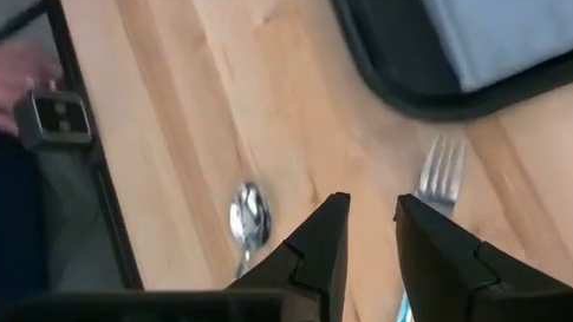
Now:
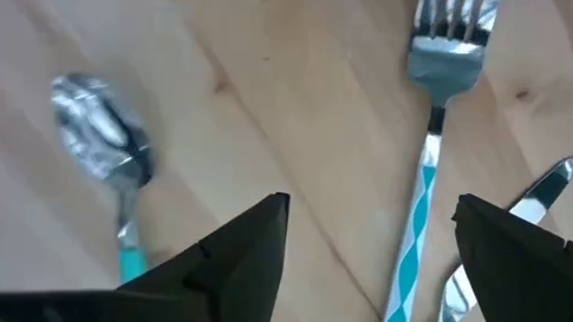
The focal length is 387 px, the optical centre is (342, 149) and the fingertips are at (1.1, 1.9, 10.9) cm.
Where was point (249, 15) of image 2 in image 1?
[337, 168]
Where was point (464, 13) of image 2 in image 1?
[441, 186]
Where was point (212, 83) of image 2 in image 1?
[310, 196]
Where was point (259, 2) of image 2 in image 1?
[343, 163]
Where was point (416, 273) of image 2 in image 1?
out of view
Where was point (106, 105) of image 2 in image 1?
[258, 198]
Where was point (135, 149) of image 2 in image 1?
[263, 223]
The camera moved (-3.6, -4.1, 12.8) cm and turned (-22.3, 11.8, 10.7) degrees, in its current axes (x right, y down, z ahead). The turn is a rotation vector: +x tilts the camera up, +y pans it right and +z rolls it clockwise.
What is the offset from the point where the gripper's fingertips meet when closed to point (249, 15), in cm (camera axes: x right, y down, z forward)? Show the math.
Match in image 1: (337, 168)
Lens distortion: small
With the camera's turn undone = (337, 168) rotated by (22.3, -11.8, -10.7) degrees = (242, 20)
Shift in x = 242 - 249 = -7 px, too small to triangulate
Estimated depth ≈ 14.6 cm
Right of the camera = (x - centre x) × depth / focal length = (249 - 342) × 14.6 / 387 = -3.5 cm
Down from the camera = (y - centre y) × depth / focal length = (15 - 149) × 14.6 / 387 = -5.1 cm
Offset = (right, down, depth) - fingertips = (-3.5, -5.1, 14.6) - (1.1, 1.9, 10.9) = (-4.6, -7.0, 3.7) cm
Between the fingers? no
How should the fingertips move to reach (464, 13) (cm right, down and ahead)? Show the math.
Match in image 1: (441, 186)
Lens distortion: small
With the camera's turn undone = (441, 186) rotated by (22.3, -11.8, -10.7) degrees = (352, 21)
Shift in x = 352 - 464 = -112 px
Pixels from centre = 352 - 342 = 10 px
Depth = (focal length × move right - pixels from centre × move ahead) / shift = (387 × (-3.6) - 10 × 12.8) / (-112) = (-1393.2 - 128) / (-112) = -1521.2 / (-112) = 13.6 cm
Right of the camera = (x - centre x) × depth / focal length = (464 - 342) × 13.6 / 387 = 4.3 cm
Down from the camera = (y - centre y) × depth / focal length = (13 - 149) × 13.6 / 387 = -4.8 cm
Offset = (right, down, depth) - fingertips = (4.3, -4.8, 13.6) - (1.1, 1.9, 10.9) = (3.2, -6.7, 2.7) cm
Between the fingers? no
